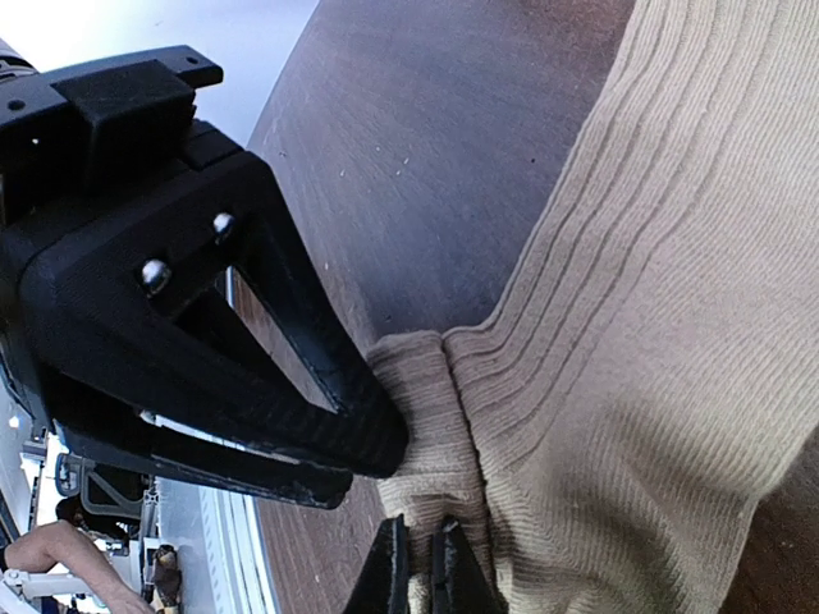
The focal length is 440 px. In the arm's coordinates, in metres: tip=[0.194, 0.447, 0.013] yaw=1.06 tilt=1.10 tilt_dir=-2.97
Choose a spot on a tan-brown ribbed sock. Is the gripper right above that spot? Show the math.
Tan-brown ribbed sock: at (607, 429)
Going straight down, the gripper lands at: (441, 533)
Gap right in the image ≈ 0.045 m
Gap up in the image ≈ 0.022 m
Image right, in the arm's axes = (cos(yaw), sin(yaw)) = (cos(1.06), sin(1.06)) = (0.489, 0.872)
Image up, in the arm's axes = (-sin(yaw), cos(yaw)) = (-0.872, 0.489)
Move = gap right × image right + gap up × image up = 0.045 × (0.489, 0.872) + 0.022 × (-0.872, 0.489) = (0.003, 0.050) m
New position = tip + move = (0.194, 0.447) + (0.003, 0.050) = (0.197, 0.497) m
Distance to move = √(0.003² + 0.050²) = 0.050 m
Lined up (within 0.02 m)? 0.050 ≥ 0.02, so no
